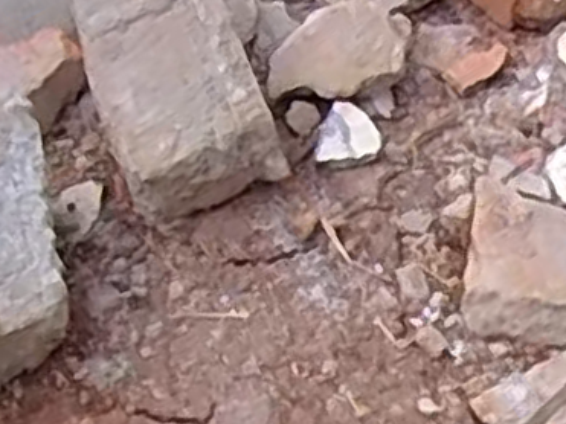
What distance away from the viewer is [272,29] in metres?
0.657

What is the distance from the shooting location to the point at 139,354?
54.0cm

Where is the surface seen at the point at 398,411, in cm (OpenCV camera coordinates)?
(5.8, 10.1, 51.7)

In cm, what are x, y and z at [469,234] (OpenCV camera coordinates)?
(10.5, 1.2, 56.9)

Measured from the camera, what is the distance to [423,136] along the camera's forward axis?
0.617 meters

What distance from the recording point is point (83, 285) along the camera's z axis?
0.568 meters

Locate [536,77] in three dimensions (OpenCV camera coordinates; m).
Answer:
(0.161, -0.088, 0.638)

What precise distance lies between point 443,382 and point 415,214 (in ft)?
0.339

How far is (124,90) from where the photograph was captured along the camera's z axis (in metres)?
0.562

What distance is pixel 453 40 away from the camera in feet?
2.183

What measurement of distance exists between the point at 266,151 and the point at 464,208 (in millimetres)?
119

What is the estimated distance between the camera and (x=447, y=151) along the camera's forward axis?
2.006ft

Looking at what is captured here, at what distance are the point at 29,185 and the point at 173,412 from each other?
14.3 cm

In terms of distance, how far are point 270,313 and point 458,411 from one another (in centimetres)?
11.0

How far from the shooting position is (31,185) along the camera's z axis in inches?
20.37

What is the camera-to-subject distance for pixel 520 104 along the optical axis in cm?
63.0

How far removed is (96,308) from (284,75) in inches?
7.37
